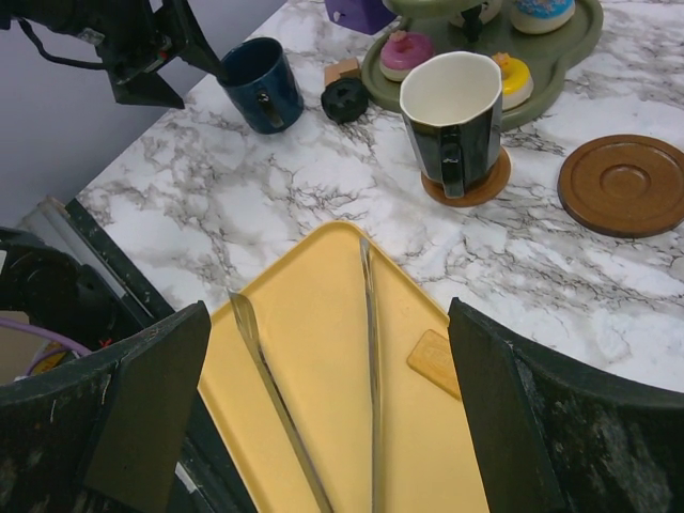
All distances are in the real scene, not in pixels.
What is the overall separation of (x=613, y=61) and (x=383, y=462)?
478 mm

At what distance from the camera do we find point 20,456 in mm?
63

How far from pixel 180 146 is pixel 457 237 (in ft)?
1.415

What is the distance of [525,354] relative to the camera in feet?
0.309

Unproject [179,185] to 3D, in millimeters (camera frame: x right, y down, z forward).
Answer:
(-227, -100, 572)

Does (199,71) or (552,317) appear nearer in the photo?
(552,317)

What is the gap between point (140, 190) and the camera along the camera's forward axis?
59.2cm

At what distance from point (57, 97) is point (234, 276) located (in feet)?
1.316

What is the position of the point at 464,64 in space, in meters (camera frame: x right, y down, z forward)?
(0.101, -0.164, 0.353)

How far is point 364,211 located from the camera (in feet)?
1.501

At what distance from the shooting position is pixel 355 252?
43.1cm

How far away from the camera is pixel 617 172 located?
0.385 meters

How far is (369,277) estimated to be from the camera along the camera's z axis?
0.406m

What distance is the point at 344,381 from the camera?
1.216 ft

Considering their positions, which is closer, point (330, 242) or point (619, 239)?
point (619, 239)

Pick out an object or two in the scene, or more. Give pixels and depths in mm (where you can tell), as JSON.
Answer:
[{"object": "brown coaster", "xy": [470, 186]}, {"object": "biscuit", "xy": [436, 361], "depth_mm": 348}, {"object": "black cream-lined mug", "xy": [454, 113], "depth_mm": 342}]

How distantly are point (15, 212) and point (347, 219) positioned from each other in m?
0.531
